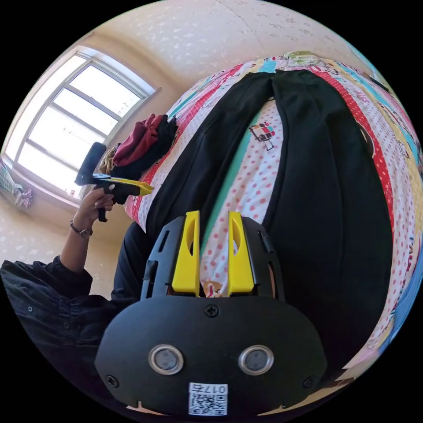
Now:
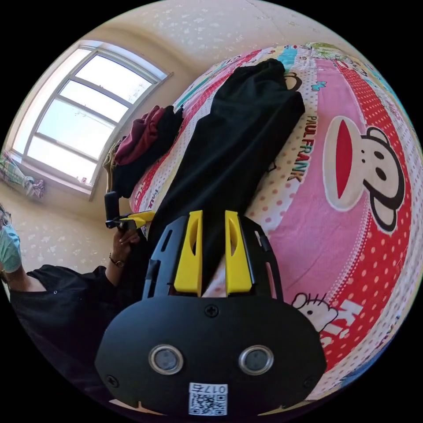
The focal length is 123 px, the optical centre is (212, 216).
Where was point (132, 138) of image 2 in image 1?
[133, 138]
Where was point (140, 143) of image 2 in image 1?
[141, 144]
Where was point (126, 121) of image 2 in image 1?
[115, 134]
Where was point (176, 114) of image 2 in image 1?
[170, 123]
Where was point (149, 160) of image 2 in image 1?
[147, 162]
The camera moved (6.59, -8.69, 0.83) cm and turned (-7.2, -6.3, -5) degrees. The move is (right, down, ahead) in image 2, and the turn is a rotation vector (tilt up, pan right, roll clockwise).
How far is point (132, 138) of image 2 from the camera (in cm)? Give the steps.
In image 1: (133, 138)
Lens distortion: too large to triangulate
Depth ≈ 38.0 cm
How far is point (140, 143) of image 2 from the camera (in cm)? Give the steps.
In image 1: (141, 144)
Lens distortion: too large to triangulate
Depth ≈ 39.8 cm
